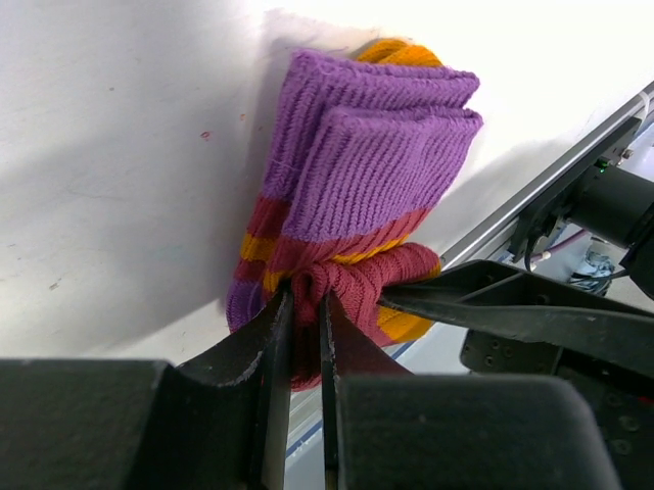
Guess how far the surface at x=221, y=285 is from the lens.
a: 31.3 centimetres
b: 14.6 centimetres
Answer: b
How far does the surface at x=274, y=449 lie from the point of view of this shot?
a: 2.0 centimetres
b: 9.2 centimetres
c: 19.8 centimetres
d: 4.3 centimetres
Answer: b
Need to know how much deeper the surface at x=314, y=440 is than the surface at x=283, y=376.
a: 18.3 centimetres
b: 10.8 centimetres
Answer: a
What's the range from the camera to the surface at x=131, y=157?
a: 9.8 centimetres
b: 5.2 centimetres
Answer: a
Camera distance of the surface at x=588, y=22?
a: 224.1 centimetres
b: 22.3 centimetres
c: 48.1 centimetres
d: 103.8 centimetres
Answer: b
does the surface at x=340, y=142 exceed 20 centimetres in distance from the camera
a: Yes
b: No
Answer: b
